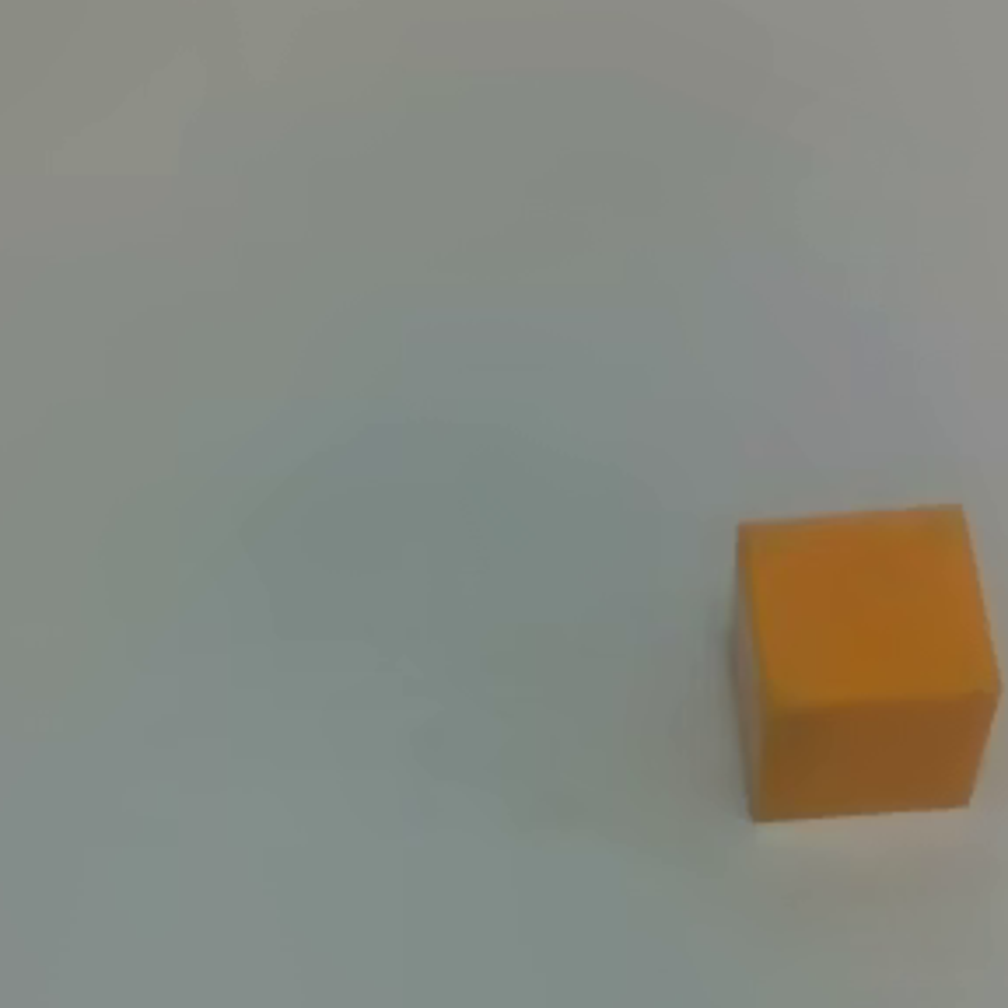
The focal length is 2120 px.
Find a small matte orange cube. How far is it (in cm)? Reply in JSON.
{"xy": [866, 663], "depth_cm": 36.2}
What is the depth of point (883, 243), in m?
0.465
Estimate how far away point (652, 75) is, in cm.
49.8
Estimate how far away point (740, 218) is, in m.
0.472
